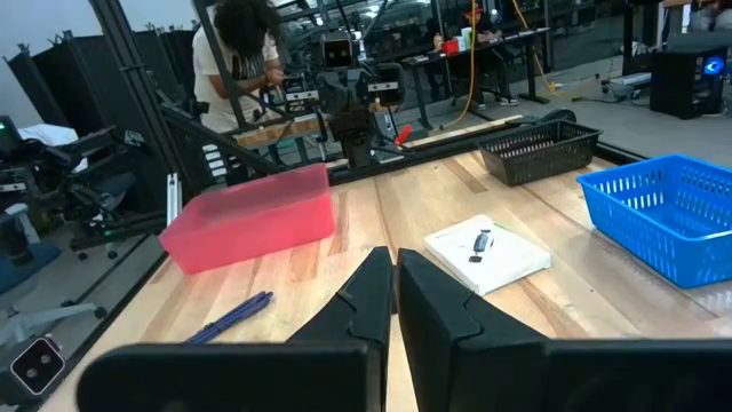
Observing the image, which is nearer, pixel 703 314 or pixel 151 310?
pixel 703 314

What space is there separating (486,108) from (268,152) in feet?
10.407

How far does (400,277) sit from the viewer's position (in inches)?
3.69

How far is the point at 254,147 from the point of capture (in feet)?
5.756

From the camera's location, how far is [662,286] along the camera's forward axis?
31.1 centimetres

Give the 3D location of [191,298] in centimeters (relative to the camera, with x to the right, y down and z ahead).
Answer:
(-22.5, 12.3, 48.7)

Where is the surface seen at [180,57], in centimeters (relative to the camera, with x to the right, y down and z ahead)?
(-175.0, -139.5, 353.8)

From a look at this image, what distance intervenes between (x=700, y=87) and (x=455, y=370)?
361.5 centimetres

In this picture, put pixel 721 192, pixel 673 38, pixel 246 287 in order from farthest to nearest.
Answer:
pixel 673 38
pixel 246 287
pixel 721 192

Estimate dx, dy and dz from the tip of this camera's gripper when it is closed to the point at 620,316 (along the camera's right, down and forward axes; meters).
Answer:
(0.195, 0.071, 0.186)

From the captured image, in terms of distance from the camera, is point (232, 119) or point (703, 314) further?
point (232, 119)

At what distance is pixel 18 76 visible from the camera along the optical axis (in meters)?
3.534

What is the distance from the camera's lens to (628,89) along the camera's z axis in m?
3.482

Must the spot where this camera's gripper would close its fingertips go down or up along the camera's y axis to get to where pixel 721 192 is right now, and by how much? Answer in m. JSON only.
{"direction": "up", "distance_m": 0.029}

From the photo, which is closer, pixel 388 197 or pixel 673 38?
pixel 388 197

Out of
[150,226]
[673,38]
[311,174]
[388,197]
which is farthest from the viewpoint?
[673,38]

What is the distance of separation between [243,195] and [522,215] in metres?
0.485

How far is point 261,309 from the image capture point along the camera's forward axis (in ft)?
1.397

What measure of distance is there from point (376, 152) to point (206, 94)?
4.767 feet

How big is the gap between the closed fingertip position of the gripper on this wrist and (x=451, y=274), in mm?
306

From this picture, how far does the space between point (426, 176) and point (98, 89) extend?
132.99 inches

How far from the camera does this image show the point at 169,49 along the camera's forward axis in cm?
353.4

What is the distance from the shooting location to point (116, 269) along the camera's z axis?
2.816m

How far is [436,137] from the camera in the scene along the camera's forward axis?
871mm

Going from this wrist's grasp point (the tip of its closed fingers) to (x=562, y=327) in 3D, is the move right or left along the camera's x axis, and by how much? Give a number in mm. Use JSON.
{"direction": "right", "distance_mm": 150}

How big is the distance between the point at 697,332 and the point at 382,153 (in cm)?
59.4

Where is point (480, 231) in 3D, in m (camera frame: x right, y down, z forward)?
(0.137, 0.032, 0.435)
